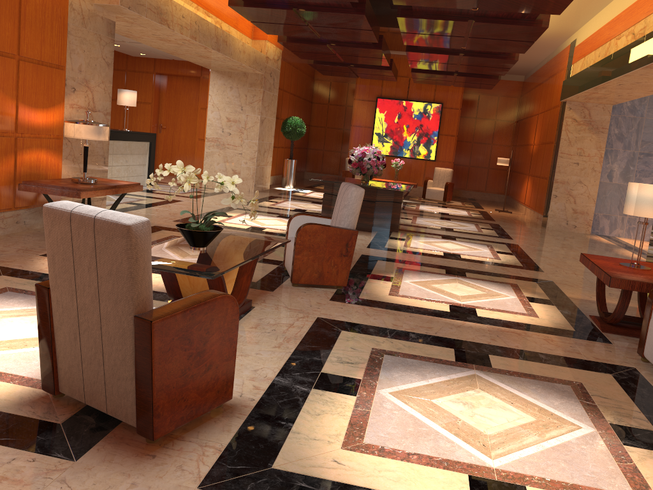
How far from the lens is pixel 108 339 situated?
7.75 ft

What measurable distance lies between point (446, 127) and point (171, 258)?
47.2 ft

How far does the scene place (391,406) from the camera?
297 cm

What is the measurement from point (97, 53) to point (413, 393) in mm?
6188

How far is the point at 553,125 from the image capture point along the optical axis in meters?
12.7

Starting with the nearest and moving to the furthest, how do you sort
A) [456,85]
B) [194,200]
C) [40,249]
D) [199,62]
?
[40,249] < [194,200] < [199,62] < [456,85]

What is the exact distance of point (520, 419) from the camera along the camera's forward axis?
9.78ft

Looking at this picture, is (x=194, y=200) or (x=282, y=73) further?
(x=282, y=73)

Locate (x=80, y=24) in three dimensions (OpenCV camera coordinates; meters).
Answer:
(-2.98, -2.40, 6.86)

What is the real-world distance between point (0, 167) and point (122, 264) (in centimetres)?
448

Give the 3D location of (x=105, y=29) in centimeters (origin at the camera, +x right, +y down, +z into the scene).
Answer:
(-288, -251, 736)

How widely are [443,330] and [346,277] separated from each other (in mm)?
1167

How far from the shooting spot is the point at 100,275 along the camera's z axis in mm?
2303

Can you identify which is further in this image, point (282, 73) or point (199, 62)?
point (282, 73)

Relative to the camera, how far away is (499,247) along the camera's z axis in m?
8.91

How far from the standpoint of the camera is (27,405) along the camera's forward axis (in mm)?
2591

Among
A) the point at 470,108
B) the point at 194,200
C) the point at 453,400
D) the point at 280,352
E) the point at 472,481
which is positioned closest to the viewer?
the point at 472,481

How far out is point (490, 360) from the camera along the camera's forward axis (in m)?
3.82

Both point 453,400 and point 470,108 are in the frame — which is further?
point 470,108

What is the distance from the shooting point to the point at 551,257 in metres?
8.45

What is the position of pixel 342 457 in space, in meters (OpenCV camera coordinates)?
(0.07, 1.01, 2.44)

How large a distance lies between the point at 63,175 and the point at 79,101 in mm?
955

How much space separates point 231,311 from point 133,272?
57 cm
